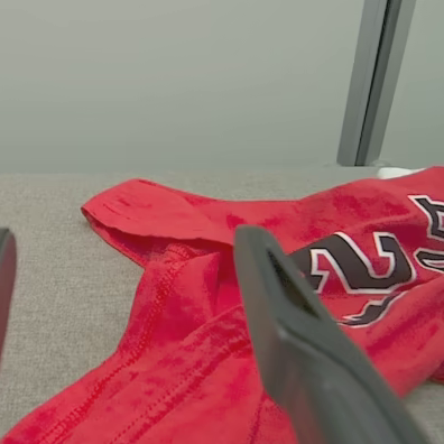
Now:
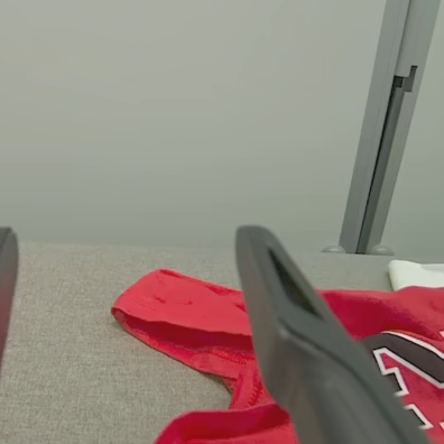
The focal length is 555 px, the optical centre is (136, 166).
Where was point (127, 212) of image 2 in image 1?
[117, 140]
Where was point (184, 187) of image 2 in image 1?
[174, 111]
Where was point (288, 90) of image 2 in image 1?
[278, 2]
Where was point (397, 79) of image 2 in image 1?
out of view
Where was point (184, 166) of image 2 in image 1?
[173, 89]
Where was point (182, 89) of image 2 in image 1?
[166, 7]
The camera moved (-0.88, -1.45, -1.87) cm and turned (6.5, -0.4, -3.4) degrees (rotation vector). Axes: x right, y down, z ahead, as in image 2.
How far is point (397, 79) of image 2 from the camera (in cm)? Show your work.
Same point in image 1: out of view, so can't triangulate
Depth ≈ 71.8 cm
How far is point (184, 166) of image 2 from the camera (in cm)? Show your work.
Same point in image 1: (173, 89)
Lens distortion: small
With the camera's turn undone = (173, 89) rotated by (-6.5, 0.4, 3.4) degrees = (179, 155)
Parallax in y = 155 − 166 = -11 px
Pixels from centre = 155 − 166 = -11 px
Depth = (focal length × move down − pixels from centre × move ahead) ÷ parallax = (555 × (-1.45) − (-11) × (-1.87)) ÷ (-11) = (-804.75 − 20.57) ÷ (-11) = -825.32 ÷ (-11) = 75.0 cm
